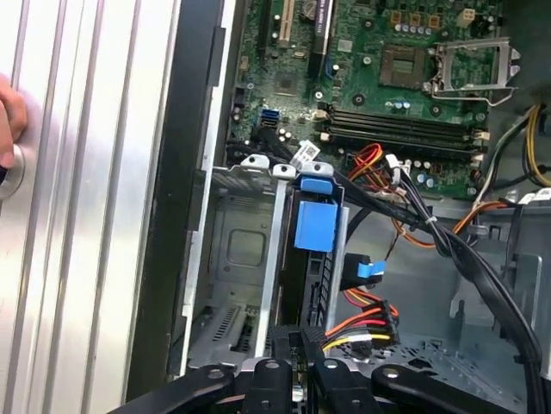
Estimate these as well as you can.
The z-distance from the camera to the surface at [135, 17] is 0.354 metres.
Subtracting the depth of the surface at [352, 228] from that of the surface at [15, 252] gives 0.051 metres.
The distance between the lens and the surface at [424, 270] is 0.342 metres.
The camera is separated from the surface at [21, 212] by 0.353 metres.
